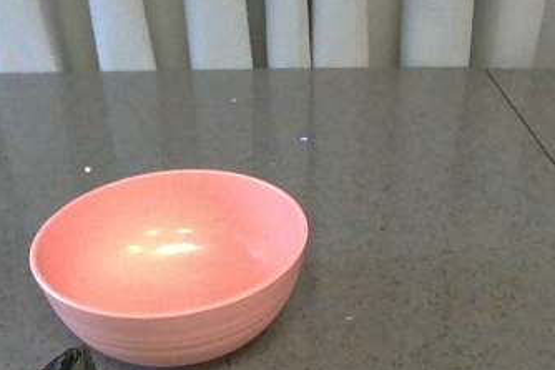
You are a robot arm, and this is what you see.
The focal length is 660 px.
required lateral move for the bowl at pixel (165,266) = left
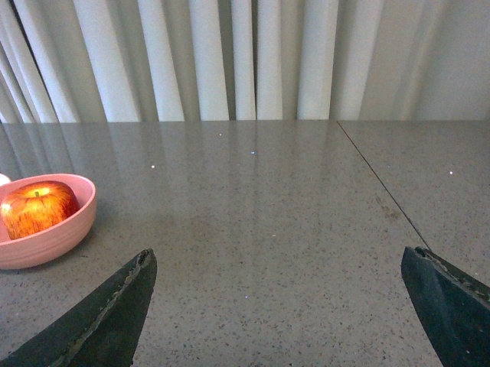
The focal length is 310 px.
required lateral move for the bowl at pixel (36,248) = left
